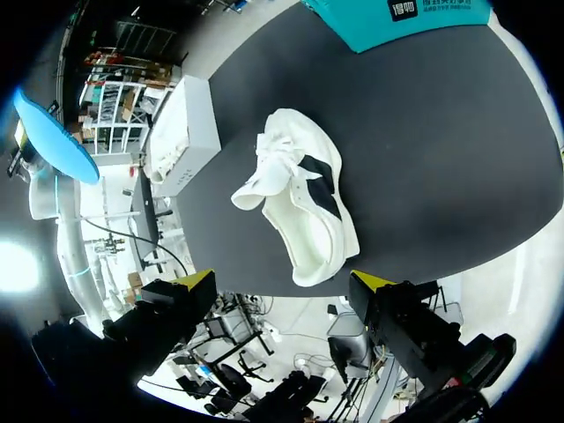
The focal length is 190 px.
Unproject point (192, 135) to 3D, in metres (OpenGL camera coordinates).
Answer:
(-0.228, 0.183, -0.404)

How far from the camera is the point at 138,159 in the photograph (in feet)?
11.96

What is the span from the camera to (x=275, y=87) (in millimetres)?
347

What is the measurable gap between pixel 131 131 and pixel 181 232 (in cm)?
392.0

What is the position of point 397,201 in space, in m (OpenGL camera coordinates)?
(0.174, 0.010, -0.246)

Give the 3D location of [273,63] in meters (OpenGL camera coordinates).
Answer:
(-0.023, 0.337, -0.340)

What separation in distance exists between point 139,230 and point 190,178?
1.59 m

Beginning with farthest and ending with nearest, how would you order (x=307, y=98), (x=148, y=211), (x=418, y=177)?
(x=148, y=211)
(x=307, y=98)
(x=418, y=177)

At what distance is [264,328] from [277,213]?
1892mm

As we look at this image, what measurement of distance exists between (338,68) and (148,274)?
407.1cm

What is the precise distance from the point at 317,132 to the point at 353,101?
8.9 centimetres

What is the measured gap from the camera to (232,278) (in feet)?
1.73

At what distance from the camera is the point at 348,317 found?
0.93 metres

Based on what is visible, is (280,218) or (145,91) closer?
(280,218)

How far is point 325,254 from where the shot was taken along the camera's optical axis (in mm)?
243

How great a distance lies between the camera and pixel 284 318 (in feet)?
4.88

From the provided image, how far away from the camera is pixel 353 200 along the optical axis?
0.29m

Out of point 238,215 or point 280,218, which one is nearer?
point 280,218

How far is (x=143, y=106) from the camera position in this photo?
2.48 metres

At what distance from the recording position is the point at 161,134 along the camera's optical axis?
0.66 meters

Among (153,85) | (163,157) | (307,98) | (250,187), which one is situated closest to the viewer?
(250,187)

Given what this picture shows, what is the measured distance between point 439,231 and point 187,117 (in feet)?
1.94

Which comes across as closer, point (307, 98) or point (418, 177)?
point (418, 177)
